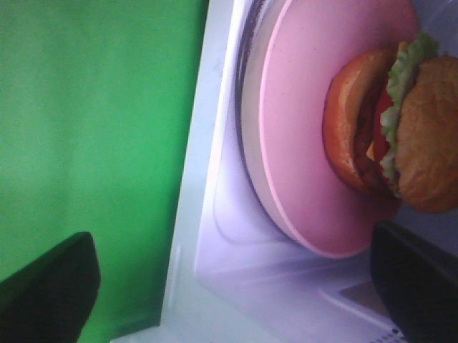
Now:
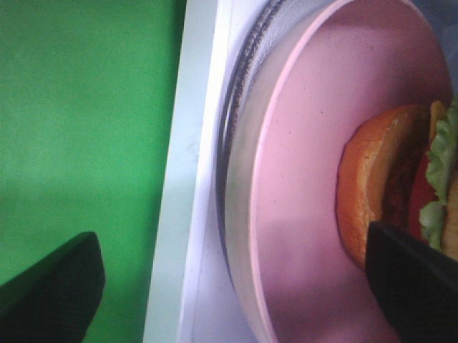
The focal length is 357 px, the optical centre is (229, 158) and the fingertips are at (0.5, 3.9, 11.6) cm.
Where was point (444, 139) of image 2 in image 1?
[402, 64]
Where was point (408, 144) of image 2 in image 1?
[381, 77]
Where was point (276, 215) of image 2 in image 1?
[278, 121]
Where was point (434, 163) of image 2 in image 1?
[393, 80]
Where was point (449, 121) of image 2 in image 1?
[408, 52]
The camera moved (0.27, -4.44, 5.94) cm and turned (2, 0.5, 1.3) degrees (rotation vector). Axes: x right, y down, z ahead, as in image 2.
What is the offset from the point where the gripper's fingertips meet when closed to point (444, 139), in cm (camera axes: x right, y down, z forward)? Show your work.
In image 1: (402, 64)
Lens distortion: small
Corrected for the turn = (402, 64) rotated by (-2, -0.5, -1.3) degrees = (395, 74)
Disparity in y = 74 - 139 = -65 px
Pixels from centre = 74 - 158 = -84 px
Depth = (focal length * move down - pixels from centre * move ahead) / disparity = (357 * (-4.44) - (-84) * 5.94) / (-65) = (-1585.08 - (-498.96)) / (-65) = -1086.12 / (-65) = 16.7 cm
Right of the camera = (x - centre x) * depth / focal length = (444 - 229) * 16.7 / 357 = 10.1 cm
Down from the camera = (y - centre y) * depth / focal length = (139 - 158) * 16.7 / 357 = -0.9 cm
Offset = (right, down, depth) - fingertips = (10.1, -0.9, 16.7) - (0.5, 3.9, 11.6) = (9.6, -4.8, 5.1) cm
If I closed now, would that point be between the fingertips? no
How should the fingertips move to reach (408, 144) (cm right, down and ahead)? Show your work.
In image 1: (381, 77)
Lens distortion: small
Corrected for the turn = (381, 77) rotated by (-2, -0.5, -1.3) degrees = (375, 87)
Disparity in y = 87 - 144 = -57 px
Pixels from centre = 87 - 158 = -71 px
Depth = (focal length * move down - pixels from centre * move ahead) / disparity = (357 * (-4.44) - (-71) * 5.94) / (-57) = (-1585.08 - (-421.74)) / (-57) = -1163.34 / (-57) = 20.4 cm
Right of the camera = (x - centre x) * depth / focal length = (408 - 229) * 20.4 / 357 = 10.2 cm
Down from the camera = (y - centre y) * depth / focal length = (144 - 158) * 20.4 / 357 = -0.8 cm
Offset = (right, down, depth) - fingertips = (10.2, -0.8, 20.4) - (0.5, 3.9, 11.6) = (9.7, -4.7, 8.8) cm
If I closed now, would that point be between the fingertips? no
